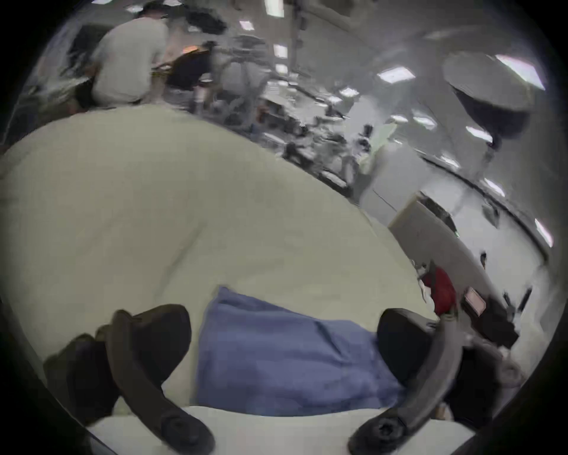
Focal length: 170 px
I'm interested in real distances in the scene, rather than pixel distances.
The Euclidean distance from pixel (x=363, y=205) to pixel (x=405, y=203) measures 96 cm.
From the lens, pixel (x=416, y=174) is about 255 cm away.
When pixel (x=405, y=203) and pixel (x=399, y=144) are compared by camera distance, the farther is pixel (x=405, y=203).
